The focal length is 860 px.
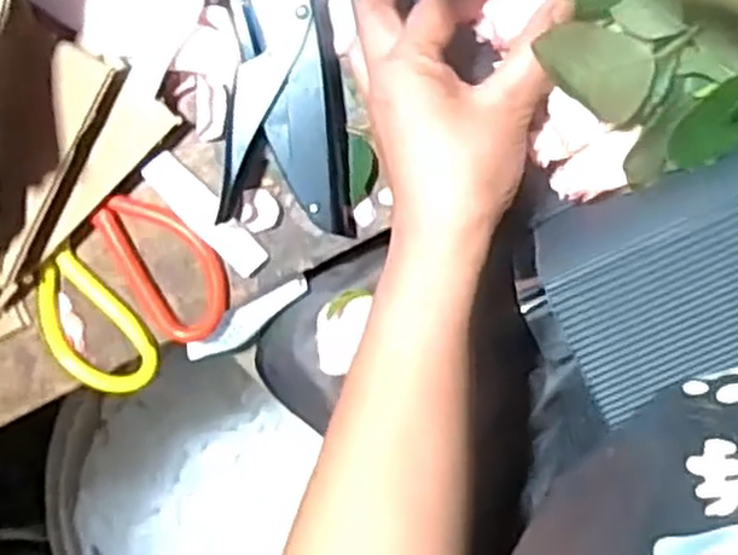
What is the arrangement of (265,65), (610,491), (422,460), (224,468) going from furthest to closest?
(224,468), (265,65), (422,460), (610,491)

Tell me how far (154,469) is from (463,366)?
0.772 m

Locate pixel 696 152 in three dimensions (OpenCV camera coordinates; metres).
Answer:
(0.153, -0.058, 0.386)

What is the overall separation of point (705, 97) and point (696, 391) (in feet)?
0.477

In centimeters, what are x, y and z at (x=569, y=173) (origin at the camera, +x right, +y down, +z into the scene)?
(9.6, -5.0, 40.2)

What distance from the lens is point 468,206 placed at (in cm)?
37.7

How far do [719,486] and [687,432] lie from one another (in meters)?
0.025

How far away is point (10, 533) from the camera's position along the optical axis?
1.338 meters

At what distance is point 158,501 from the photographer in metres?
1.061

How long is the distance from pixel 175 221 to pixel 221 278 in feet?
0.143

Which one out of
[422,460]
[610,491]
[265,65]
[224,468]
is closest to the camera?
[610,491]

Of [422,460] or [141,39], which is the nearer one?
[422,460]

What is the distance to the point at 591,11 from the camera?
1.290 feet

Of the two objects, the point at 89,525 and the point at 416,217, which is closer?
the point at 416,217

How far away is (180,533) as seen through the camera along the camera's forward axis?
1.075 meters

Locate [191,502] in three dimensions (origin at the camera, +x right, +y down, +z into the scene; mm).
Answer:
(-204, 257, 1072)

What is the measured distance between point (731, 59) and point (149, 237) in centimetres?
34.6

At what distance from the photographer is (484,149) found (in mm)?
376

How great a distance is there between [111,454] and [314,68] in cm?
73.0

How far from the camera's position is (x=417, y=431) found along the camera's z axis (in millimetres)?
374

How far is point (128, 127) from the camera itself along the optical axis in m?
0.508

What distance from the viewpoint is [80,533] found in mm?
1097
